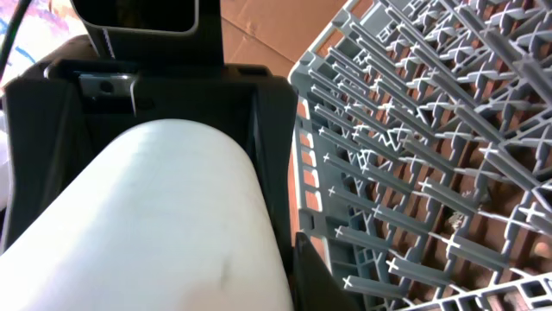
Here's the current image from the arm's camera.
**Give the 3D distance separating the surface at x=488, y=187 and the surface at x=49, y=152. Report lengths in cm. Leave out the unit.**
34.0

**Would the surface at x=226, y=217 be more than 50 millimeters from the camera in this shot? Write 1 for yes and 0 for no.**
1

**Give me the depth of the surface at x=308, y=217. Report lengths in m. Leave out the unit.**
0.371

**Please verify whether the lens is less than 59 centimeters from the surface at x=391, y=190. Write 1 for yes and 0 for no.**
1

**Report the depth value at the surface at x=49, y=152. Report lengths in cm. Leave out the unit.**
8.9

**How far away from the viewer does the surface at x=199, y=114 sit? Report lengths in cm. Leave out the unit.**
12.7

